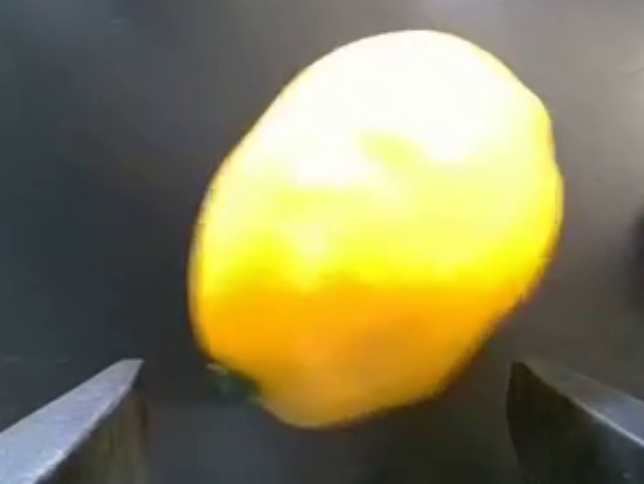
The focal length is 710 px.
the spot at (239, 261) observed depth: 0.10 m
camera depth of the spot at (139, 181): 0.15 m
the spot at (46, 268) compared to the spot at (116, 472), nearer: The spot at (116, 472)
estimated depth of the spot at (187, 185): 0.15 m
nearest to cam (the spot at (14, 367)|the spot at (243, 272)): The spot at (243, 272)
